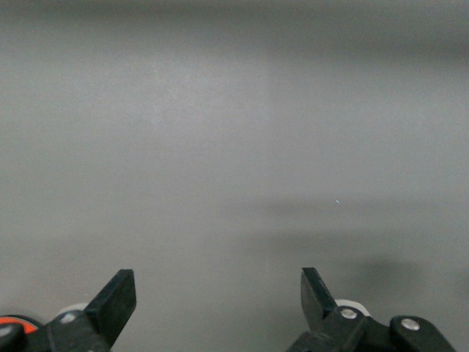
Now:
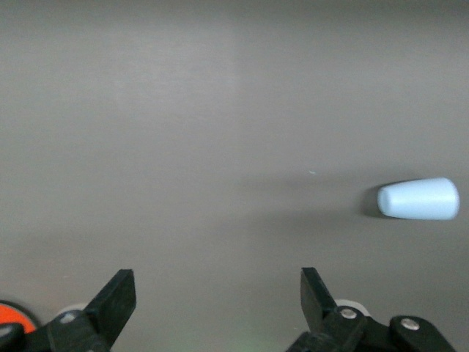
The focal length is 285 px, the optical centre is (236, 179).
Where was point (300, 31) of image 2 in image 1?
[332, 68]
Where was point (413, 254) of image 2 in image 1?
[436, 288]
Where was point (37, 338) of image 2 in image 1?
on the gripper
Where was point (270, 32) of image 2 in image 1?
[303, 68]
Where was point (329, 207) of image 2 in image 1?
[353, 236]
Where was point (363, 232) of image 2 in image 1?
[386, 264]
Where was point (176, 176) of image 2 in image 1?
[205, 199]
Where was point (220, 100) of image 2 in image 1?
[252, 129]
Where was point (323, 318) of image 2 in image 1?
on the gripper
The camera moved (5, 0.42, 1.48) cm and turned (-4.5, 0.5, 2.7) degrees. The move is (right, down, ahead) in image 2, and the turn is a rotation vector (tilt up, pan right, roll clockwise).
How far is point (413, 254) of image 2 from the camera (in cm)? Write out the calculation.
Same point in image 1: (436, 288)
Lens distortion: small
Corrected for the turn = (436, 288) rotated by (4.5, -0.5, -2.7) degrees = (432, 253)
Parallax in x = 432 - 413 = 19 px
Pixels from centre = 432 - 236 = 196 px
Depth = (focal length * move right - pixels from centre * move ahead) / parallax = (285 * 5 - 196 * 1.48) / 19 = (1425 - 290.08) / 19 = 1134.92 / 19 = 59.7 cm
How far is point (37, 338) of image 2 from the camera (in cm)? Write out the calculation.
Same point in image 1: it moves with the camera, so can't triangulate
Depth by eye: about 10.4 cm
